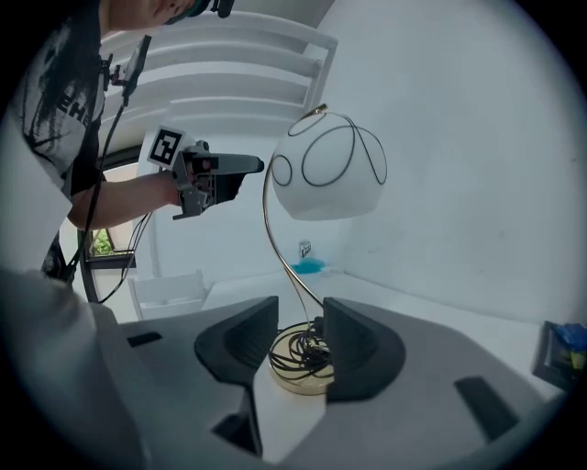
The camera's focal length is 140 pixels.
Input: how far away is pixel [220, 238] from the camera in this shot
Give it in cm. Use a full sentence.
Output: Relative to the camera, pixel [220, 238] sits at a depth of 64.9 centimetres.
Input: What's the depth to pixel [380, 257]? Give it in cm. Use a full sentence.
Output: By my estimate, pixel [380, 257] is 44.7 centimetres from the camera.
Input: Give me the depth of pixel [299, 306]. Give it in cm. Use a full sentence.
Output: The scene depth at pixel [299, 306] is 37.2 centimetres.
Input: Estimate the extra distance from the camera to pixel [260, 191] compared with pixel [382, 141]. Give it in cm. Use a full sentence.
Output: The extra depth of pixel [260, 191] over pixel [382, 141] is 36.0 centimetres.
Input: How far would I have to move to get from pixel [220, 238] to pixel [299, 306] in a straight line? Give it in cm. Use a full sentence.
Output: Measured in 3D, the distance from pixel [220, 238] to pixel [299, 306] is 51.3 centimetres.
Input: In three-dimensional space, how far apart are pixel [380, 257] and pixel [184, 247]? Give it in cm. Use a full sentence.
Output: As the crow flies, pixel [380, 257] to pixel [184, 247] is 86.4 centimetres.
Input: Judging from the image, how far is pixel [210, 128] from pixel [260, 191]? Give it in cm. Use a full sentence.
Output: Pixel [210, 128] and pixel [260, 191] sit about 50.3 centimetres from each other.
